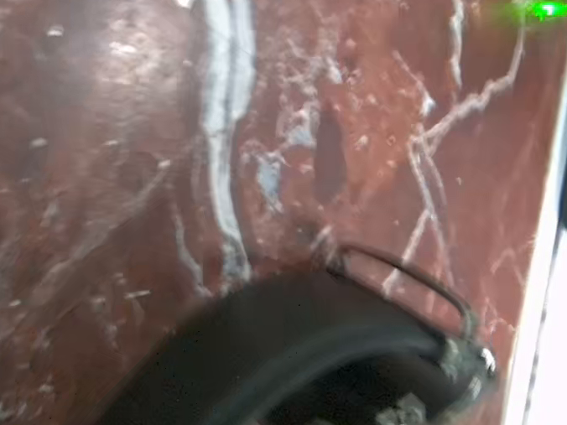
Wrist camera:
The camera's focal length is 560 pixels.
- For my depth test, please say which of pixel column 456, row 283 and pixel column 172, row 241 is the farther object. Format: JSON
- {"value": "pixel column 456, row 283"}
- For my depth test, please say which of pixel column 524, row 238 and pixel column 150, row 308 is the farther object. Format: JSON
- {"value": "pixel column 524, row 238"}
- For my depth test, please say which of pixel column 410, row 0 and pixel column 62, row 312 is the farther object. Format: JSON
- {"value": "pixel column 410, row 0"}
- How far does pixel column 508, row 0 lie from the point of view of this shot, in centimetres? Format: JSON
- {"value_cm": 24.8}
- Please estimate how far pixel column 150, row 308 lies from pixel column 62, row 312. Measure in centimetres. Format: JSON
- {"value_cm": 2.5}
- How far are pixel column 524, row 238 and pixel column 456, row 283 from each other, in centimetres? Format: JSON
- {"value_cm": 5.0}
